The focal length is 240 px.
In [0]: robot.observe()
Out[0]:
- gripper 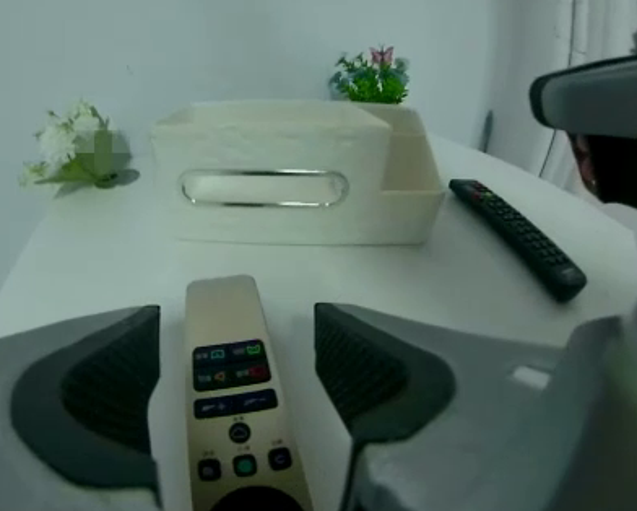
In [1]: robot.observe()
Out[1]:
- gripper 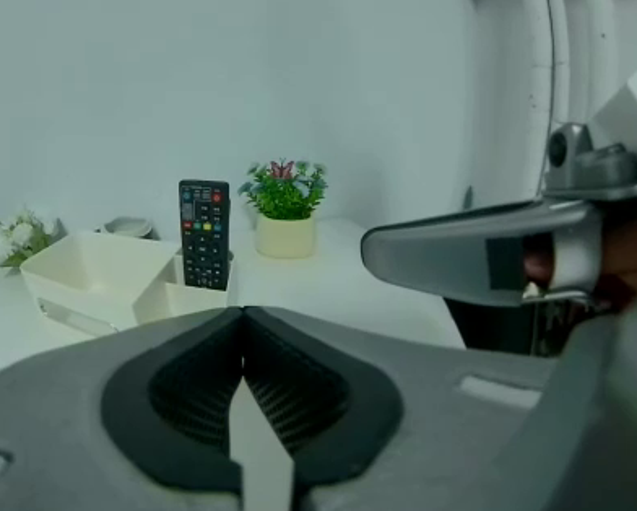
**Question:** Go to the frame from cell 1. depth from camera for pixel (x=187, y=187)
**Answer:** approx. 0.198 m

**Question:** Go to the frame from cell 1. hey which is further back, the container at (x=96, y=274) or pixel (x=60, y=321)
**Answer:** the container at (x=96, y=274)

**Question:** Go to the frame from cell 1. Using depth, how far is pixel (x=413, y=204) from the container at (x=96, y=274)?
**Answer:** approx. 0.893 m

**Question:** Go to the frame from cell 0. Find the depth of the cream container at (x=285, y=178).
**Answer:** approx. 0.177 m

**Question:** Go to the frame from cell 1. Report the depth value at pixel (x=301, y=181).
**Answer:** approx. 0.450 m

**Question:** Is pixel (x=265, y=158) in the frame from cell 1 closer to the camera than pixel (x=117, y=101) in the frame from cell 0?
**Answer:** no

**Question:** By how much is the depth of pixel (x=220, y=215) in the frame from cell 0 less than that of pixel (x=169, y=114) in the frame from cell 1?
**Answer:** 0.163 m

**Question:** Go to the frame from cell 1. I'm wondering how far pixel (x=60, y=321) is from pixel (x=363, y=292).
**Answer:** approx. 0.429 m

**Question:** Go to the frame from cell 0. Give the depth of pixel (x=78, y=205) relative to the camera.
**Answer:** approx. 0.205 m

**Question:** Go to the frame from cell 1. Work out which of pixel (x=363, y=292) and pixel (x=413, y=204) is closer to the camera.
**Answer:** pixel (x=363, y=292)

